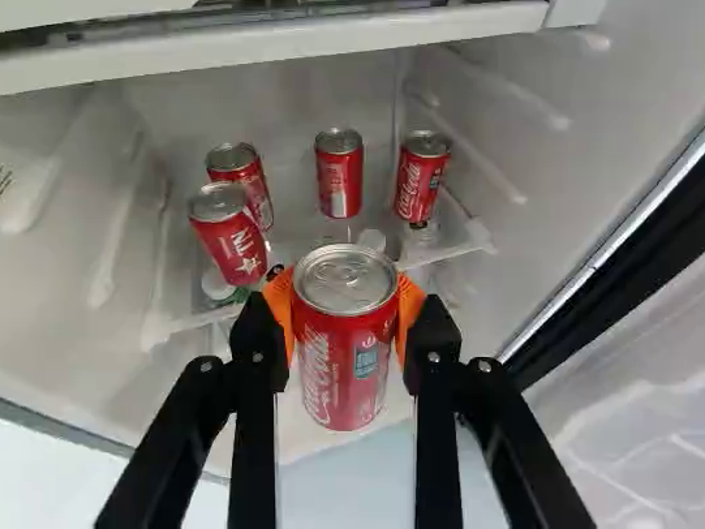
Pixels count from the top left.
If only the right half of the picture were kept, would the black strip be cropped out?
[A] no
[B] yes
[A]
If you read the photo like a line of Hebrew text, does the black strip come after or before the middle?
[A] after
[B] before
[B]
